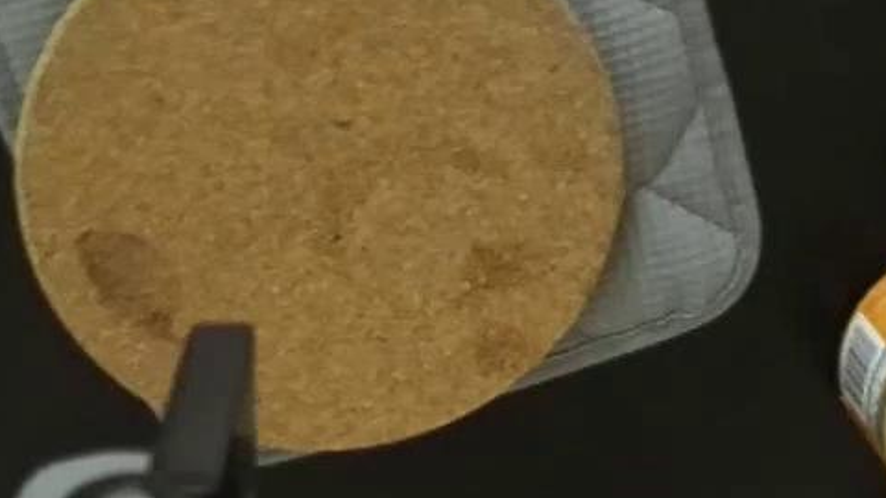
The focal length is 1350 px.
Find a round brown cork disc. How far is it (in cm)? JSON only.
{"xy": [318, 144], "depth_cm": 40.0}
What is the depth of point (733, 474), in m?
0.473
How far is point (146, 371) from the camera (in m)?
0.430
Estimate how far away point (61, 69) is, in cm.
38.9
